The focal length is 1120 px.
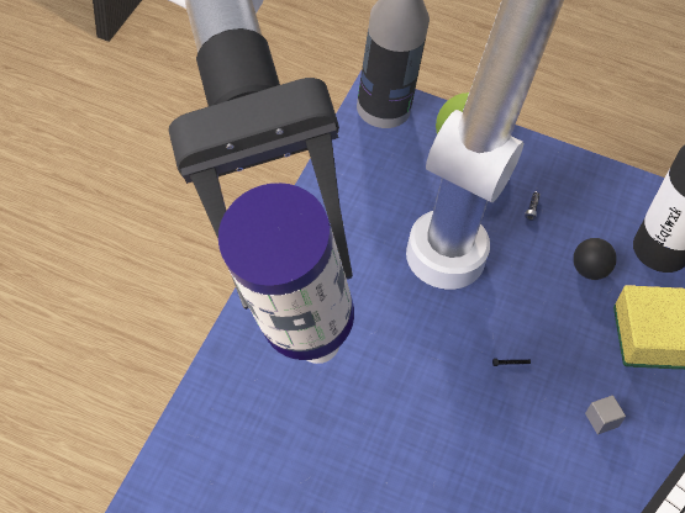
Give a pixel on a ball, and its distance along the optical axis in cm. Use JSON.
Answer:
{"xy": [594, 258], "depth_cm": 112.5}

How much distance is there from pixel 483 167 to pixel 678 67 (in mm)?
1859

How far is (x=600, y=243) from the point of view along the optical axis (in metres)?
1.13

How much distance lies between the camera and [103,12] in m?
2.49

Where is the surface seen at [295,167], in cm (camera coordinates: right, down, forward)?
(-10.0, -19.1, 240.1)

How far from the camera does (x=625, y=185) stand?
1.24 metres

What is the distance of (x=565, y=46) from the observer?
8.841 feet

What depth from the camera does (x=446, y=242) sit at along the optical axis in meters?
1.10

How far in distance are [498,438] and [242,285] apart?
0.48 metres

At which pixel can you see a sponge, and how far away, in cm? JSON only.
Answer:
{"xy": [679, 328], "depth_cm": 108.5}

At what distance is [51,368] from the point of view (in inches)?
81.32

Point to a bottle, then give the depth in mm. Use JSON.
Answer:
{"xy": [288, 270], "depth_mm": 611}

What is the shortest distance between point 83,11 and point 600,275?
1.82m

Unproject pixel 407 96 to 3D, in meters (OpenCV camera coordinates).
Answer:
(0.071, -0.174, 1.223)

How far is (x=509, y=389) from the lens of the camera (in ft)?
3.52

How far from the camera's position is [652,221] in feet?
3.73
